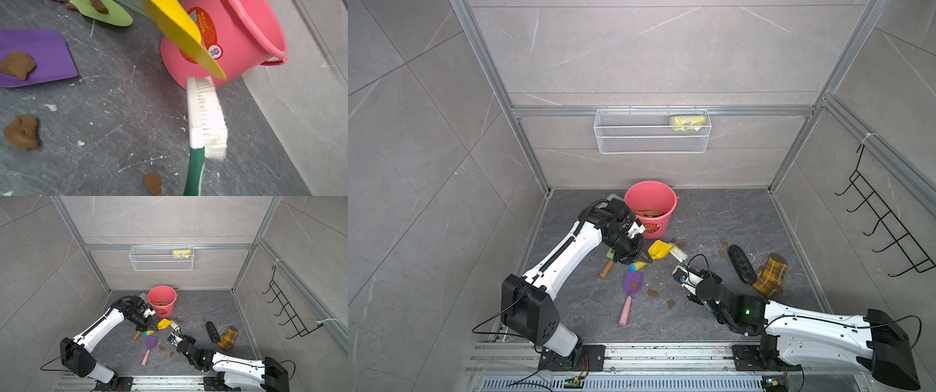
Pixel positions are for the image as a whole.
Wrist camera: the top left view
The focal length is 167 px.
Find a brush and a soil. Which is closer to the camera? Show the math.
Brush: at (195, 134), depth ≈ 11.0 cm
Soil: at (22, 132), depth ≈ 16.8 cm
Depths: 11.0 < 16.8
Closer to the camera: brush
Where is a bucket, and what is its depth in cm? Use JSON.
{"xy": [244, 21], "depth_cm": 20.9}
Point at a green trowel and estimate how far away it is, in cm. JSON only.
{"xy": [117, 16], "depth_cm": 30.9}
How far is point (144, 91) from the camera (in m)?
0.293
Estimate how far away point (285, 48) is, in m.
0.297
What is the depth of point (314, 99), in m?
0.516
